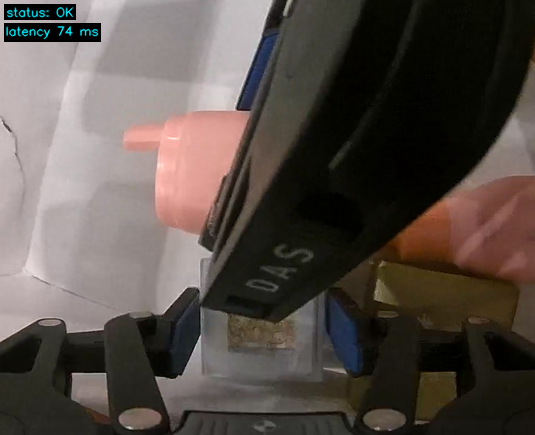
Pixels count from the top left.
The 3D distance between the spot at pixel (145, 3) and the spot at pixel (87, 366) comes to 172 millimeters.
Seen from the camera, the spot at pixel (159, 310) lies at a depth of 176 millimeters.
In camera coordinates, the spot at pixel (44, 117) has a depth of 192 millimeters.
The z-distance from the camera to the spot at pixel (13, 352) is 79 millimeters.
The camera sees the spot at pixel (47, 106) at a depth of 192 millimeters.
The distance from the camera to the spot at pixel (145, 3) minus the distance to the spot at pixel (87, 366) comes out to 90 millimeters.
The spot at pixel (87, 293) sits 186 millimeters from the camera.
